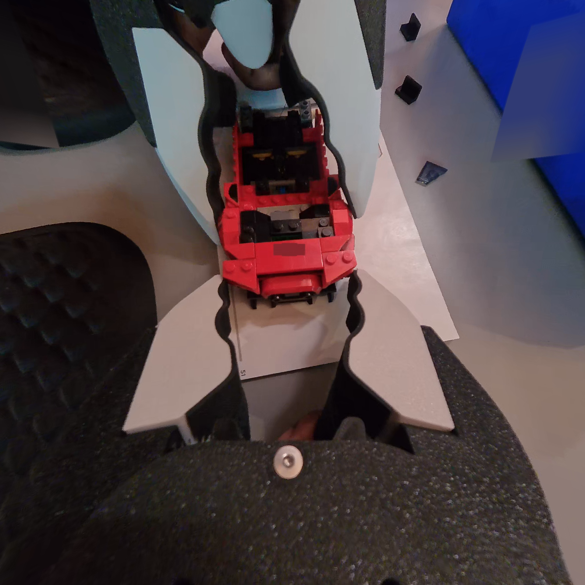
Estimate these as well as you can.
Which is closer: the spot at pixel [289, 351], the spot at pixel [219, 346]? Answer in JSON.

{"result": "spot at pixel [219, 346]"}

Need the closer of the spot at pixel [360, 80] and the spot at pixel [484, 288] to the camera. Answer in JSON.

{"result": "spot at pixel [360, 80]"}

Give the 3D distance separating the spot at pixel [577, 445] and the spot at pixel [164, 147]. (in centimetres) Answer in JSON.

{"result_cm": 25.6}

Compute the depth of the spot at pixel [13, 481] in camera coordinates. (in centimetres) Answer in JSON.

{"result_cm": 10.8}

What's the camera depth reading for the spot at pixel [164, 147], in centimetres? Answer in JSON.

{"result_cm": 11.7}

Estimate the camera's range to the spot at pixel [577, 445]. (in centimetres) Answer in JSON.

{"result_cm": 12.7}

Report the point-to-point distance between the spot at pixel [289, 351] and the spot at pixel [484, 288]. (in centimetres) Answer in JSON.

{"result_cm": 12.5}

